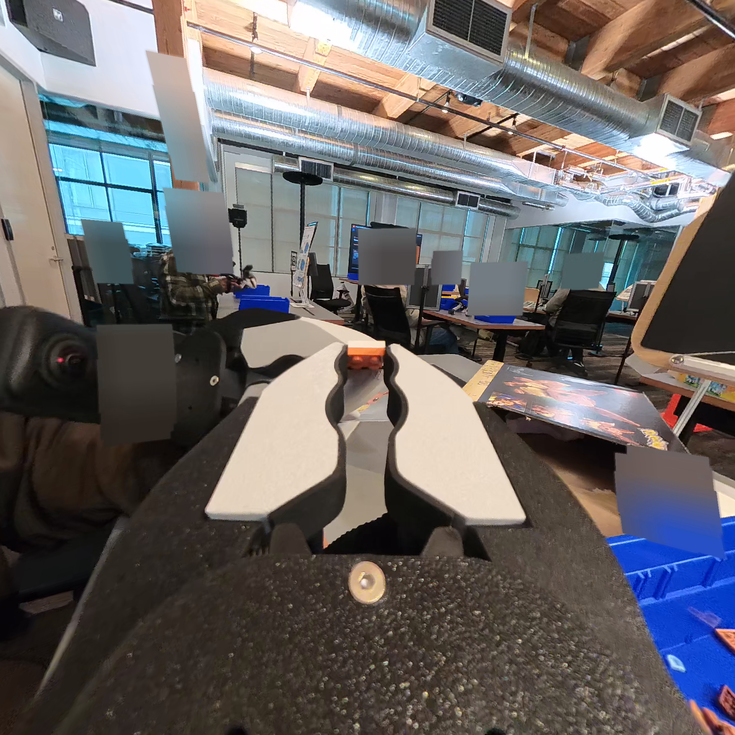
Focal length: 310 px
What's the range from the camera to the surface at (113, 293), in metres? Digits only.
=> 1.754
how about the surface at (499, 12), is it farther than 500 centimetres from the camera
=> no
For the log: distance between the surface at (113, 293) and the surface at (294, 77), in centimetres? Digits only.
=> 429.1
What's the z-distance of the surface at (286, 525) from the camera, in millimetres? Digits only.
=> 61
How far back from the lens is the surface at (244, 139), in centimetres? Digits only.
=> 454.3
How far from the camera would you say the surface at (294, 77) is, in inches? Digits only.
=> 164.5
